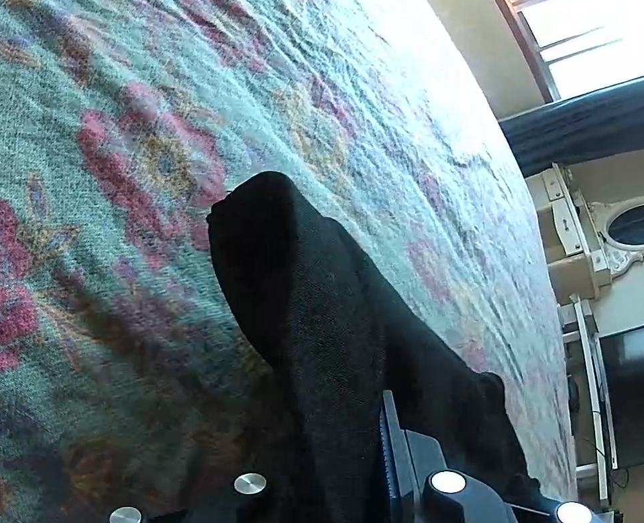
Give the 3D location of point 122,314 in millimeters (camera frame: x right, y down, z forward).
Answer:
(-65, 16, 121)

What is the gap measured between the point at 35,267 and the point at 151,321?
45 millimetres

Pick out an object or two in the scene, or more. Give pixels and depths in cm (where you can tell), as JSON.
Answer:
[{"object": "pants", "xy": [308, 322]}, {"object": "oval mirror", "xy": [641, 223]}, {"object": "dark curtain", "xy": [623, 118], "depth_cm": 248.6}, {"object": "bedspread", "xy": [33, 135], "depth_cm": 10.9}]

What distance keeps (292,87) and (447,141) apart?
40.6cm

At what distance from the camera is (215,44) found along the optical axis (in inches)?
8.20

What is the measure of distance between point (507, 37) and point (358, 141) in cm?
315.2

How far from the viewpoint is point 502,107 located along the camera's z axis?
9.846ft

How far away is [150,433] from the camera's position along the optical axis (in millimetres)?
114

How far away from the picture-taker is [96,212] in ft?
0.41

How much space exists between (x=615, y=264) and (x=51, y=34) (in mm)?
3116

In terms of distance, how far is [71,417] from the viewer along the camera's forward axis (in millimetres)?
95

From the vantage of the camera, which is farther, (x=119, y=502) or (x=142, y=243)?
(x=142, y=243)

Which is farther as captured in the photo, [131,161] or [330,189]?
[330,189]

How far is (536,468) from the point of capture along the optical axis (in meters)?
0.51

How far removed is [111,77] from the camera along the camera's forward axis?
5.62 inches

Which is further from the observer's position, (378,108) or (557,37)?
(557,37)

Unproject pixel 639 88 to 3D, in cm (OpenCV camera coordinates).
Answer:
(243.1, -145.1, 227.5)

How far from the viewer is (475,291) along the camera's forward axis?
0.47m
